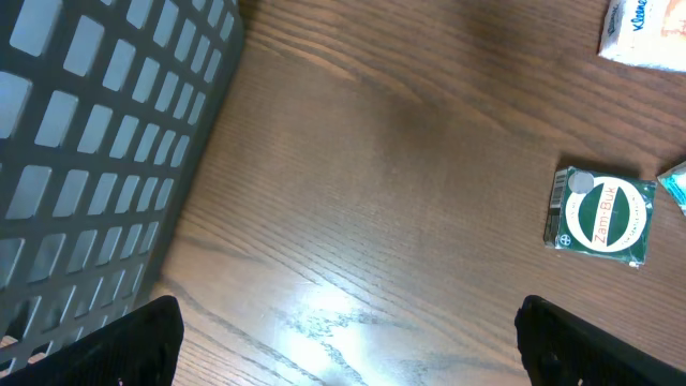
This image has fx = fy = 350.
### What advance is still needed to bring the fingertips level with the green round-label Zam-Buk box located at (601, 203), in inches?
Roughly 6.2 inches.

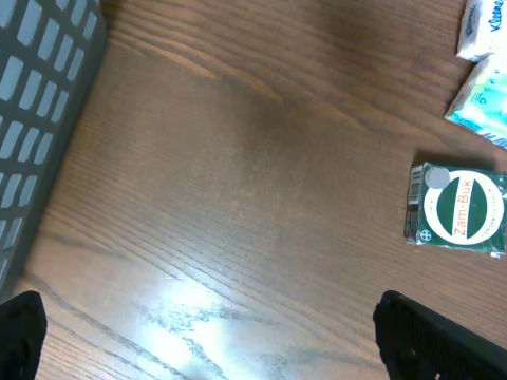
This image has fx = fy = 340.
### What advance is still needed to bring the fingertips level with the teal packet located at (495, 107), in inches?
Roughly 7.2 inches.

